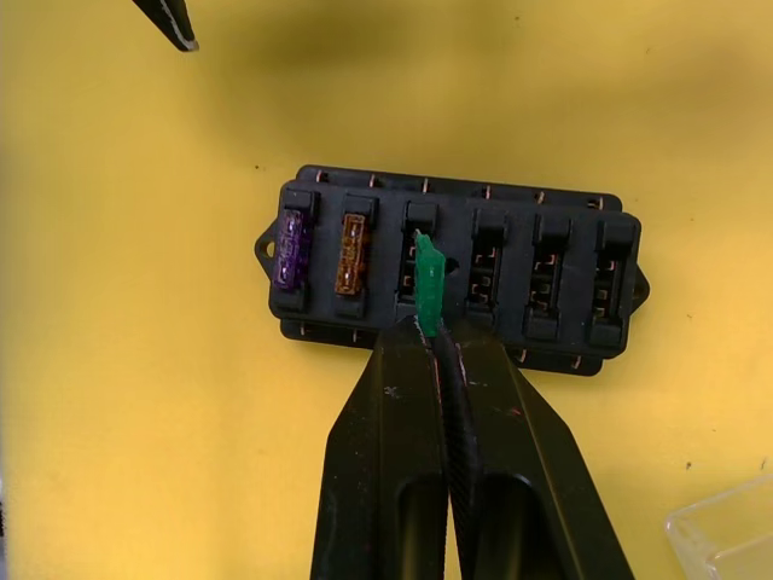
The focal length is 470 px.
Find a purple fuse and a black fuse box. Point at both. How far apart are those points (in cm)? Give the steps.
Purple fuse: at (291, 265), depth ≈ 11.5 cm
Black fuse box: at (544, 272), depth ≈ 11.5 cm
Gap in the image plane ≈ 6.1 cm
Depth gap = 11.5 − 11.5 = 0.0 cm
Straight-line distance = √(gap in the image plane² + depth gap²) = √(6.1² + 0.0²) = 6.1 cm
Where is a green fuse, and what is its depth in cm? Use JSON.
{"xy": [430, 262], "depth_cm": 10.1}
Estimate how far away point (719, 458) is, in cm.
13.0
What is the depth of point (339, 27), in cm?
13.8
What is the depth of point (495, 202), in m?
0.115
